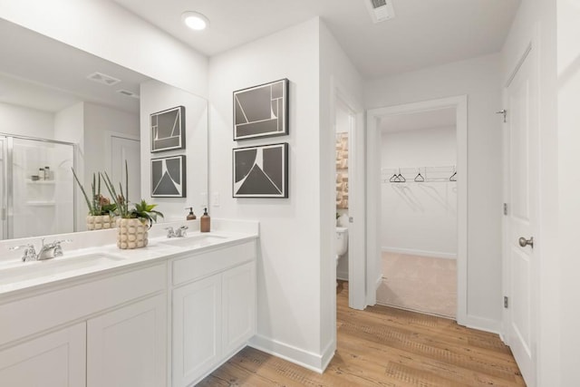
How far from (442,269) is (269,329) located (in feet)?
11.0

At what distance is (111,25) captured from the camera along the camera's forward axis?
1741 millimetres

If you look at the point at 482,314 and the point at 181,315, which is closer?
the point at 181,315

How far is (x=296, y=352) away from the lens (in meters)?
1.97

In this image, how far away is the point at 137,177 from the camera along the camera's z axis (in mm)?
1986

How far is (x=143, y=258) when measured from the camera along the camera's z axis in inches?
54.9

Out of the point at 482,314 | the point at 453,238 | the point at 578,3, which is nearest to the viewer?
the point at 578,3

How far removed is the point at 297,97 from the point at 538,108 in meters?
1.42

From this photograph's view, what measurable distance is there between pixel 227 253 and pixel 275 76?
1.38m

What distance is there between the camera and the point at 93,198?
1726mm

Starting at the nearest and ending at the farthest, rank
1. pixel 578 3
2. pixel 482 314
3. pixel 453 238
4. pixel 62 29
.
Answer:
pixel 578 3 → pixel 62 29 → pixel 482 314 → pixel 453 238

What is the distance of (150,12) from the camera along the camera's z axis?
1.85 meters

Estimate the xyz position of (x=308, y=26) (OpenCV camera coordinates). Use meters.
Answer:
(0.13, -1.21, 1.93)

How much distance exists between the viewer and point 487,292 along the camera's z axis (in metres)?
2.43

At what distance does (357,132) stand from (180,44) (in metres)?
1.87

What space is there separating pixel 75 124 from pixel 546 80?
263cm

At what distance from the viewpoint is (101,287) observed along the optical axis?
3.94 feet

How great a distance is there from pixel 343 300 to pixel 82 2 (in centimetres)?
340

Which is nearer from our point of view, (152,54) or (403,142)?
(152,54)

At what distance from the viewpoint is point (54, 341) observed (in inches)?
41.9

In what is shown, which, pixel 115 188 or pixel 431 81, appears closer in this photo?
pixel 115 188

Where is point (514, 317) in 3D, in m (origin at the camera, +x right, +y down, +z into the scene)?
(1.68, 0.93, 2.00)

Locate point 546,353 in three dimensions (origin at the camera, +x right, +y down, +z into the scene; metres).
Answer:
(1.26, 0.78, 1.31)
